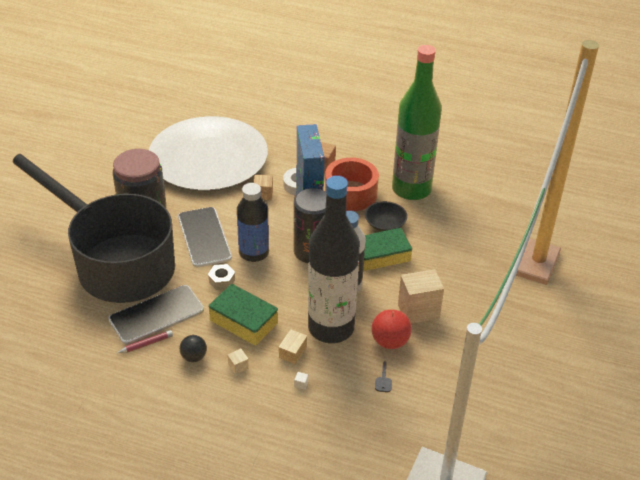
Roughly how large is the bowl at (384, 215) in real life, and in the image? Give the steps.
Actual span: about 7.1 cm
Edges: (366, 219), (405, 211)
Span in the image = sqrt((405 - 366)^2 + (219 - 211)^2) = 40 px
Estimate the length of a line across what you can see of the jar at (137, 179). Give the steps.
Actual span: about 8.3 cm
Edges: (114, 182), (162, 176)
Span in the image = sqrt((162 - 114)^2 + (182 - 176)^2) = 48 px
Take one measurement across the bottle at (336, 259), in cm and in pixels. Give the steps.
Actual span: about 7.5 cm
Edges: (309, 259), (358, 260)
Span in the image = sqrt((358 - 309)^2 + (260 - 259)^2) = 49 px
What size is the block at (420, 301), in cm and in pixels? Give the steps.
Actual span: about 8.2 cm
Edges: (416, 272), (424, 320)
Span in the image = sqrt((424 - 416)^2 + (320 - 272)^2) = 49 px
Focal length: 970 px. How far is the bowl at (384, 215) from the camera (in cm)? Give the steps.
Depth = focal length * actual span / span in the image = 970 * 7.1 / 40 = 172.2 cm
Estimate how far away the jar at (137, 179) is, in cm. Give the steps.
Depth = focal length * actual span / span in the image = 970 * 8.3 / 48 = 167.7 cm
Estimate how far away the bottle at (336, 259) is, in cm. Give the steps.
Depth = focal length * actual span / span in the image = 970 * 7.5 / 49 = 148.5 cm
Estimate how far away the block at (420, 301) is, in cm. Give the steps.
Depth = focal length * actual span / span in the image = 970 * 8.2 / 49 = 162.3 cm
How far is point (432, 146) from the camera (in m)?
1.735
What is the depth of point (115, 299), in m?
1.597
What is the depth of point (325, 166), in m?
1.848
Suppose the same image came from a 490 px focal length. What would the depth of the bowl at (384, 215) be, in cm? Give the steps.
Depth = focal length * actual span / span in the image = 490 * 7.1 / 40 = 87.0 cm
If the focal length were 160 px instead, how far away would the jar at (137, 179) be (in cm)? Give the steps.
Depth = focal length * actual span / span in the image = 160 * 8.3 / 48 = 27.7 cm
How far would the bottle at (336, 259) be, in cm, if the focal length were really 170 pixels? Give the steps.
Depth = focal length * actual span / span in the image = 170 * 7.5 / 49 = 26.0 cm
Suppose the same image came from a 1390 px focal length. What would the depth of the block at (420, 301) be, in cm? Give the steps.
Depth = focal length * actual span / span in the image = 1390 * 8.2 / 49 = 232.6 cm
